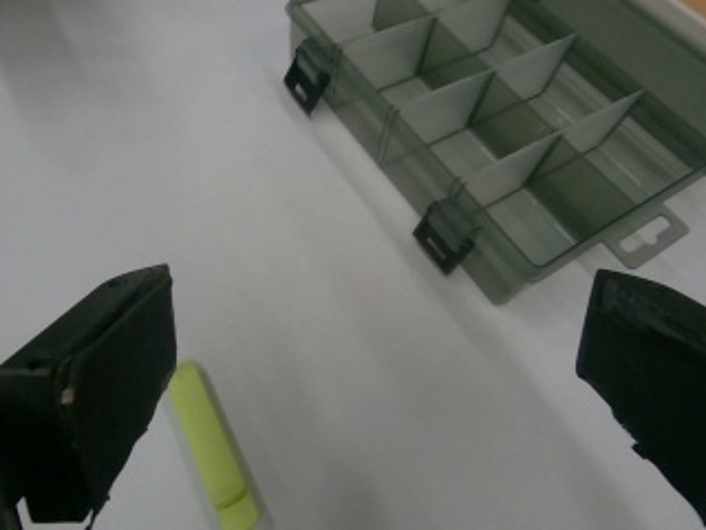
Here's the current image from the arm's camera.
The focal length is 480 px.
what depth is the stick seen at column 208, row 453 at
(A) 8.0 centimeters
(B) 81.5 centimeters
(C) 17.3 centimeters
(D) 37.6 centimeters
C
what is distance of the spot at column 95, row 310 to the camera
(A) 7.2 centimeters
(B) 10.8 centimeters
A
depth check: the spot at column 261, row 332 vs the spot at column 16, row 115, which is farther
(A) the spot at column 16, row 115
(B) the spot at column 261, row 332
A
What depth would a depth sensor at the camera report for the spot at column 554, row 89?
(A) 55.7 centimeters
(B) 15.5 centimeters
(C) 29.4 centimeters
C
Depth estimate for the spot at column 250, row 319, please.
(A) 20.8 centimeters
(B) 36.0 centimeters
A
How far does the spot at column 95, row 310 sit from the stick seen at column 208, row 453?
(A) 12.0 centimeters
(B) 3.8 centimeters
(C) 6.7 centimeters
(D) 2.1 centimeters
A
